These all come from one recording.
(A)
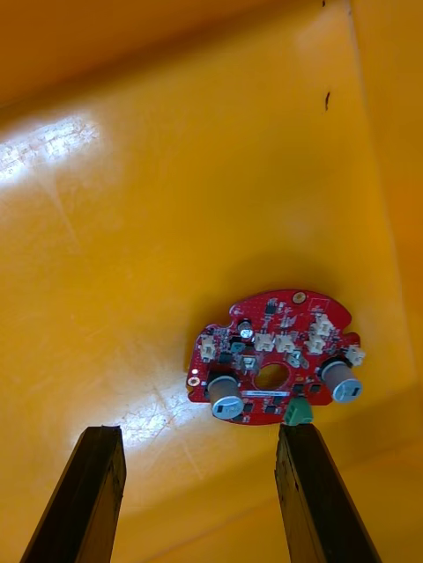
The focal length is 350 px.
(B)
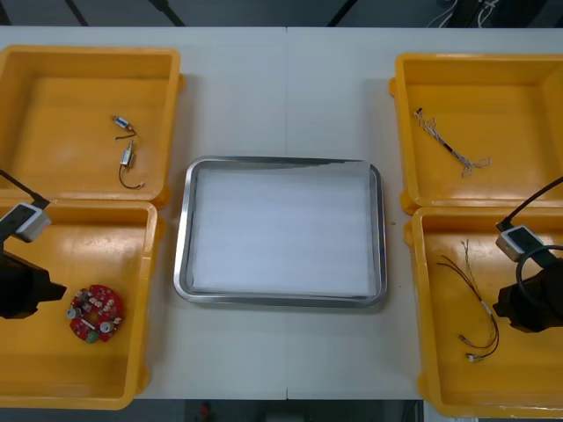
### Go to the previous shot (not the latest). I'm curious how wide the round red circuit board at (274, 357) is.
about 9.1 centimeters

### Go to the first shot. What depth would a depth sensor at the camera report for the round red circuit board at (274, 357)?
about 18.0 centimeters

